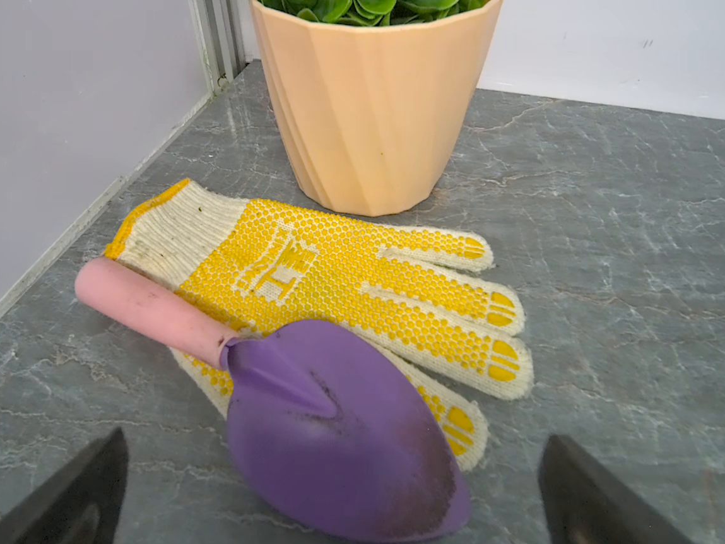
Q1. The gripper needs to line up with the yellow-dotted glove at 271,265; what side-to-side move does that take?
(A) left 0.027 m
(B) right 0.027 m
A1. A

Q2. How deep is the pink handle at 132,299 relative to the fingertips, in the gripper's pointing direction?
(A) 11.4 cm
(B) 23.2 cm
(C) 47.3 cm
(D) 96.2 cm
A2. A

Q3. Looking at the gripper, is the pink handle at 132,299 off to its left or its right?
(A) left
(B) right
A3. A

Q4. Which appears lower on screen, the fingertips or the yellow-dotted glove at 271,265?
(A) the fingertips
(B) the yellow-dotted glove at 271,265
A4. A

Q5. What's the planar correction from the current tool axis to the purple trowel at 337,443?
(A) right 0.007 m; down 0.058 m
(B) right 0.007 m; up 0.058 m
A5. A

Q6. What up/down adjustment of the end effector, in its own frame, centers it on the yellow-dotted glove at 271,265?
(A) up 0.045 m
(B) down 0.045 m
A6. B

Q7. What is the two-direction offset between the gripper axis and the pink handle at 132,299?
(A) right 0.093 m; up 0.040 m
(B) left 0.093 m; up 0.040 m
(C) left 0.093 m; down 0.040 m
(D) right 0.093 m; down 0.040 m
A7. C

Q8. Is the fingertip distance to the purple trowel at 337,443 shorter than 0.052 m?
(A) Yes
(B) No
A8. B

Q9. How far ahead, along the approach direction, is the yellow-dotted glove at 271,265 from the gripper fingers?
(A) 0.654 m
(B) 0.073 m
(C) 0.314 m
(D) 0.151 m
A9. D

